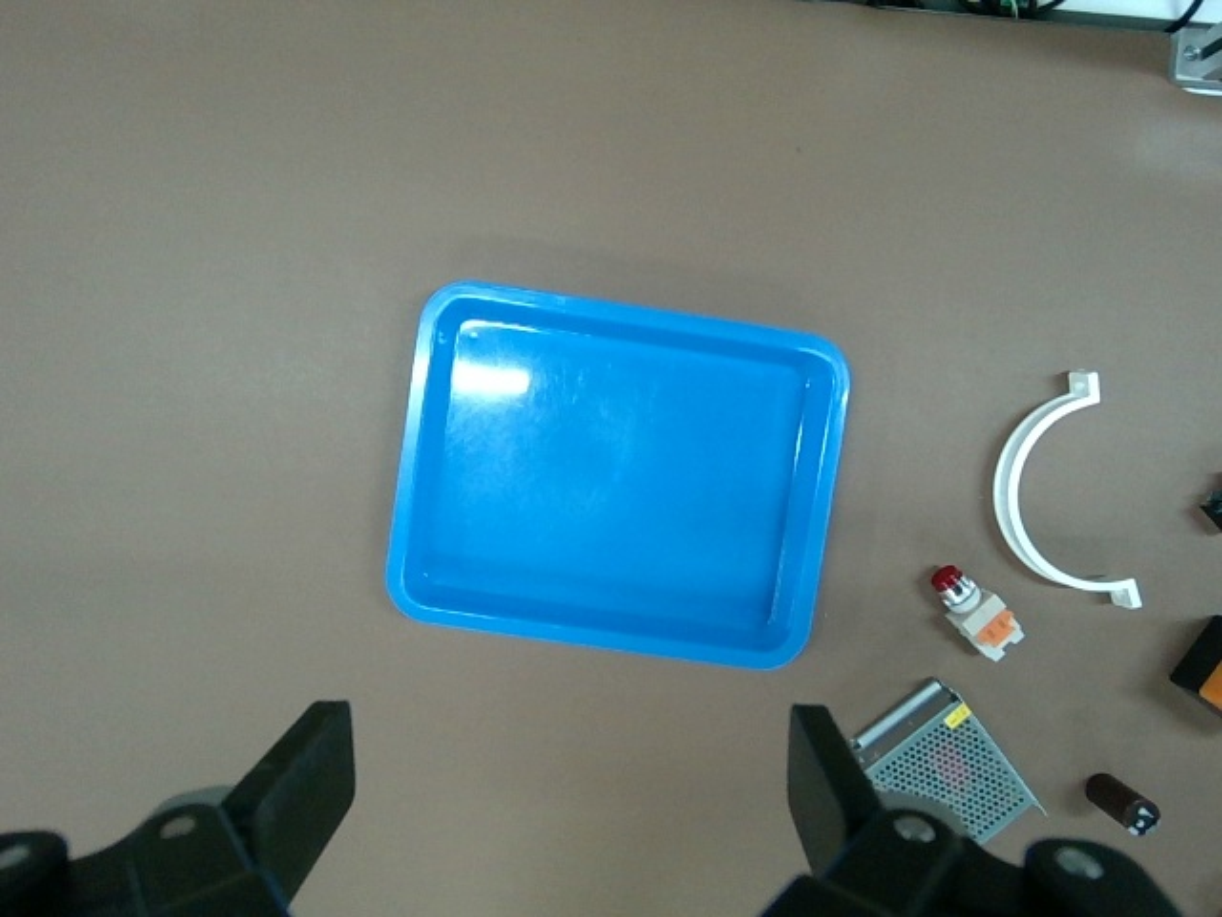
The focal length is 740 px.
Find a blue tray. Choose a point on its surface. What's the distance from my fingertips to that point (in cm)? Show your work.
Where the fingertips would meet: at (570, 746), depth: about 16.4 cm
Blue tray: at (617, 472), depth: about 59.8 cm
Ahead = object depth - fingertip depth = 59.8 - 16.4 = 43.4 cm
Right of the fingertips: about 1.1 cm
Down from the fingertips: about -5.7 cm
Distance = sqrt(ahead^2 + right^2 + down^2) = sqrt(43.4^2 + 1.1^2 + (-5.7)^2) = 43.8 cm
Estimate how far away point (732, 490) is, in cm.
60.3
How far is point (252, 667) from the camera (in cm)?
59.6
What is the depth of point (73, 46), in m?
0.564
